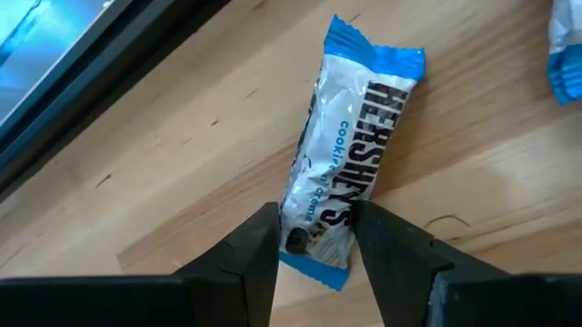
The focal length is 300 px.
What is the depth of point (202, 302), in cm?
3.9
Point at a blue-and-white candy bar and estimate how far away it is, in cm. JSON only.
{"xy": [350, 136], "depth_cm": 8.9}
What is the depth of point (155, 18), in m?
0.114
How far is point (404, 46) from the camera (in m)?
0.088
